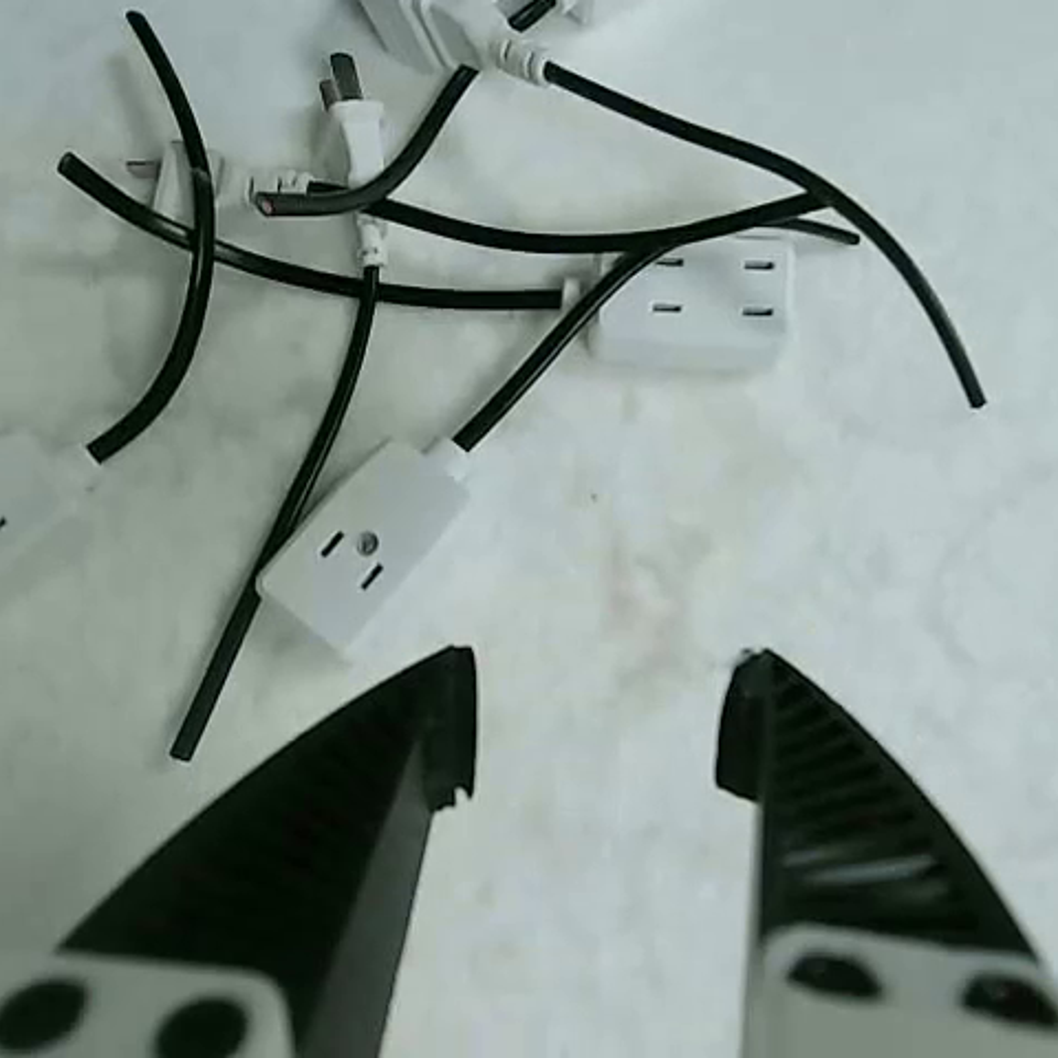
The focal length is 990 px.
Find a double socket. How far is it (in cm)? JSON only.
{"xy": [702, 298], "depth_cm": 23.8}
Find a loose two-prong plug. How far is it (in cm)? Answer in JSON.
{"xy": [344, 100], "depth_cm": 25.1}
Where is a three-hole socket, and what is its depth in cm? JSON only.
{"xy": [366, 545], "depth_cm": 22.8}
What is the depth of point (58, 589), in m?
0.243
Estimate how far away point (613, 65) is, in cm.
27.0
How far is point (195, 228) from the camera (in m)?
0.247
